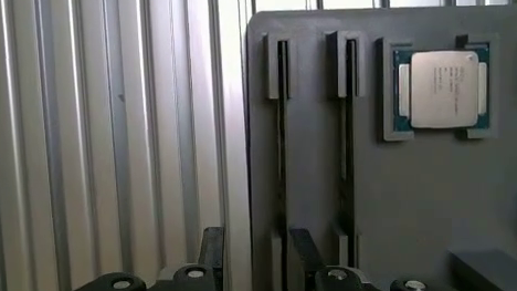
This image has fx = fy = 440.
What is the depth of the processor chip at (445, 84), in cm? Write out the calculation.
Real span ≈ 4.2 cm
Opposite edges: (445, 51), (445, 127)
Span in the image = 127 − 51 = 76 px
Distance = focal length × real span / span in the image = 440 × 4.2 / 76 = 24.3 cm
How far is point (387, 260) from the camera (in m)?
0.257
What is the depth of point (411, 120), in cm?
23.9
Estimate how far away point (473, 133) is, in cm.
24.2
